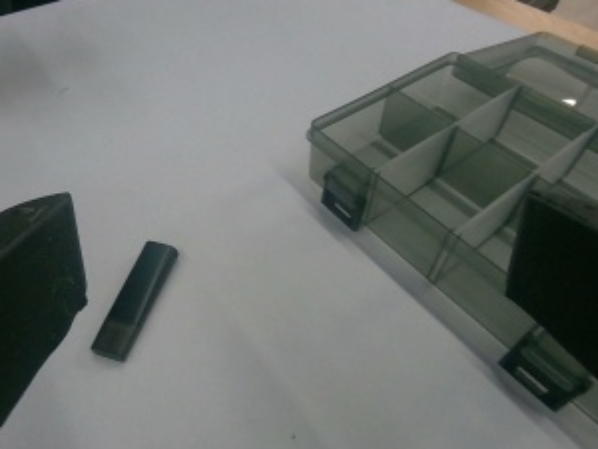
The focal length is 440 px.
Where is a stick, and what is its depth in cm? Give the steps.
Position in the image: (136, 298)
Opposite edges: (106, 356), (163, 245)
Size in the image = √((163 − 106)² + (356 − 245)²) = 125 px
Real size ≈ 6.1 cm
Distance = focal length × real size / size in the image = 440 × 6.1 / 125 = 21.5 cm
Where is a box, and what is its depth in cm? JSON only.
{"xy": [481, 164], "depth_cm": 23.4}
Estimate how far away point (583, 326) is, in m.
0.07
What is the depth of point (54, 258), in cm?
7.7
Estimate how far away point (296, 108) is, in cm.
31.2
